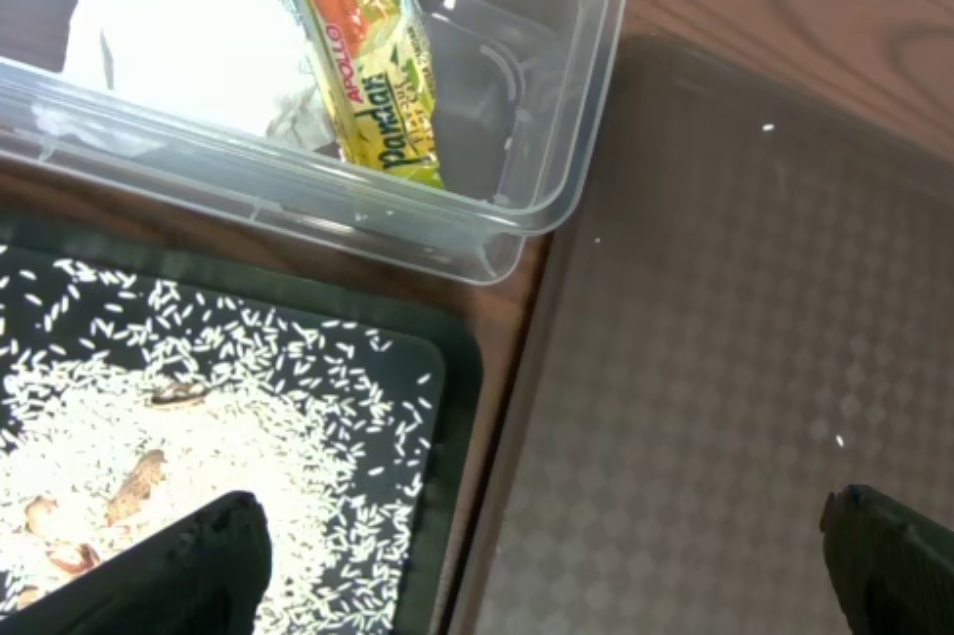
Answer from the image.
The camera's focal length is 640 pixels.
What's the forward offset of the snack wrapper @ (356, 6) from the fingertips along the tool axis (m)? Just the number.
0.218
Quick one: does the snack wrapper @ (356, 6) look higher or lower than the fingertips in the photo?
Higher.
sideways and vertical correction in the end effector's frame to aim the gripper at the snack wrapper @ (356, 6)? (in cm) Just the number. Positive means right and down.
(-7.7, -6.5)
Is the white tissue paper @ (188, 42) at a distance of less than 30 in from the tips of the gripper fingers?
Yep.
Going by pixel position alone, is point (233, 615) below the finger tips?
Yep.
